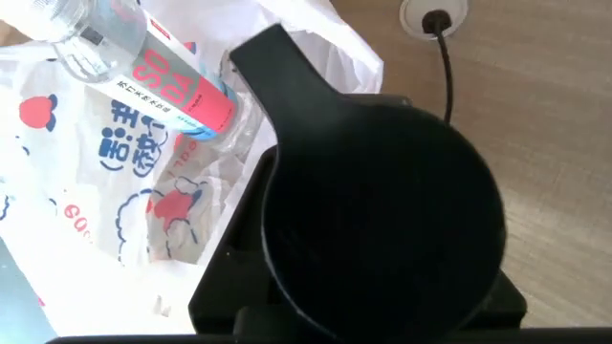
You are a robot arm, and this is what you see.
1. Of the bottle located at (143, 71) and the printed bag located at (86, 182), which sits deeper in the scene?
the printed bag
2. From this vantage point, how far off is the socket located at (435, 14), in m?
~0.277 metres
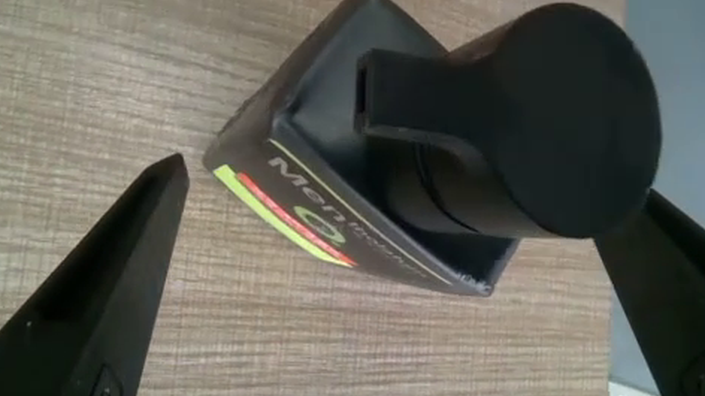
3. Of the point at (590, 386) and the point at (297, 24), which sits deeper in the scene?
the point at (590, 386)
4. From this vantage point, how far off is the point at (29, 142), in m?
~0.147 metres
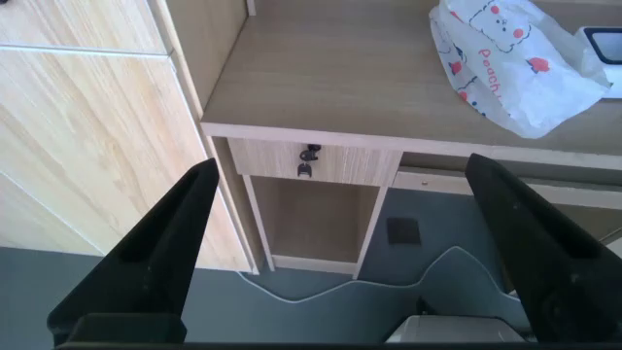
5. Of the bag located at (514, 58) and the point at (112, 135), which sits deeper in the scene?
the point at (112, 135)
6. From this vantage point, how far off is the point at (331, 191), in m?
~1.126 metres
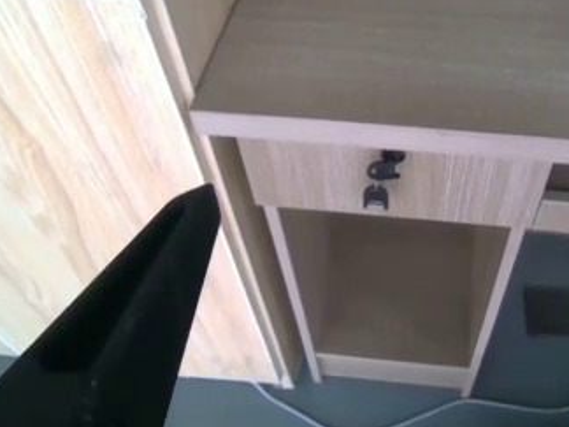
7. Of the point at (290, 7) and the point at (109, 20), which sits deeper in the scene?
the point at (290, 7)
8. From this vantage point, how far off is the point at (269, 181), in m?
~0.586 metres
